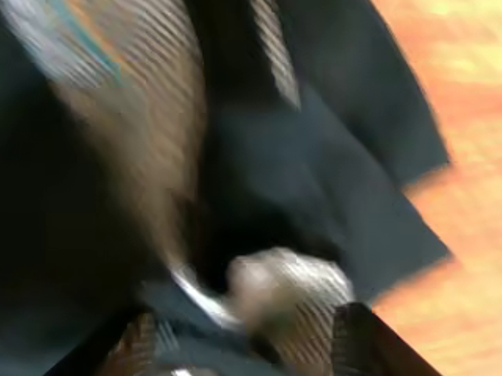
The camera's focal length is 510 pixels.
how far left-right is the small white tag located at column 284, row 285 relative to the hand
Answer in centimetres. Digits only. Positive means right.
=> 1.2
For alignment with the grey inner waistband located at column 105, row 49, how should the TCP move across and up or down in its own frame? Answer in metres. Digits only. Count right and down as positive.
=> [-0.033, -0.041]
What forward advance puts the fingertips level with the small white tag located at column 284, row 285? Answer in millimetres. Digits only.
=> 45
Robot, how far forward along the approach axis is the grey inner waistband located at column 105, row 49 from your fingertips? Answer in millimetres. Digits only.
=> 48
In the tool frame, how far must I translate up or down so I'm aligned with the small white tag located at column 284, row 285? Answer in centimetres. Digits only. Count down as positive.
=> 2.8
